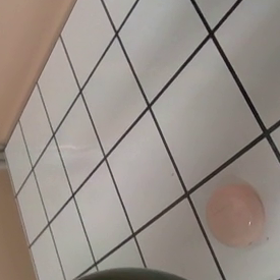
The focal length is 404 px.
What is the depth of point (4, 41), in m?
0.582
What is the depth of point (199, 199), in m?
0.361
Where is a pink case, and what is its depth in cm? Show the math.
Pixel: (235, 214)
Edges: (236, 184), (236, 245)
Size in the image = 245 - 184 = 61 px
Actual size ≈ 4.7 cm
Depth = focal length × actual size / size in the image = 404 × 4.7 / 61 = 31.1 cm
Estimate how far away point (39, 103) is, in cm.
62.8
